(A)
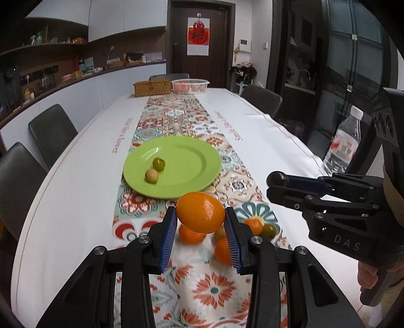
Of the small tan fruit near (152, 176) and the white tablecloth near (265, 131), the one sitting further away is the white tablecloth.
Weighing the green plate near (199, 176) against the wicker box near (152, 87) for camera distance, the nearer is the green plate.
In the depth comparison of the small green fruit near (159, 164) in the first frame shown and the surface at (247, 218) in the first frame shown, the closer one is the surface at (247, 218) in the first frame shown.
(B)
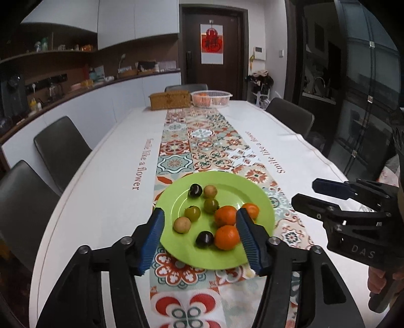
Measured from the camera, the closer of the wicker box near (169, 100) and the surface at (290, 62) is the wicker box near (169, 100).
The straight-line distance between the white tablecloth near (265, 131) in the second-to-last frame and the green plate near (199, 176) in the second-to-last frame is 37.2 centimetres.
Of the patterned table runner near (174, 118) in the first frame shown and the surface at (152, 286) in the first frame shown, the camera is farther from the patterned table runner near (174, 118) in the first frame shown.
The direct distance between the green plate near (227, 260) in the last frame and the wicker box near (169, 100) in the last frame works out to 91.5 centimetres.
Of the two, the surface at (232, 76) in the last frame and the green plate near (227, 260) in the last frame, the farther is the surface at (232, 76) in the last frame.
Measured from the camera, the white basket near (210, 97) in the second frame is 84.6 centimetres away.
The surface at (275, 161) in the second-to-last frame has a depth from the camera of 38.9 centimetres.
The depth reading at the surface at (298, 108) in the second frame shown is 62.2 centimetres.
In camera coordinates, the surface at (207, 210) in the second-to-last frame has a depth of 10.8 centimetres.
